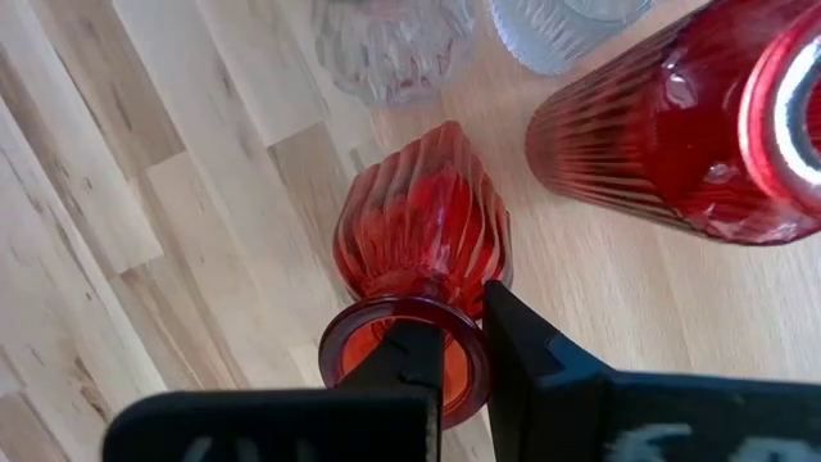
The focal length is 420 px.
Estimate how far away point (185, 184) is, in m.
0.249
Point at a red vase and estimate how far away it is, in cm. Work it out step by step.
Pixel: (674, 140)
Endpoints: (673, 26), (673, 225)
Size in the image = 225 - 26 = 199 px
Real size ≈ 4.1 cm
Distance from the camera = focal length * real size / size in the image = 420 * 4.1 / 199 = 8.7 cm
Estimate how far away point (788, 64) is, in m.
0.063
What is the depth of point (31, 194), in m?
0.254
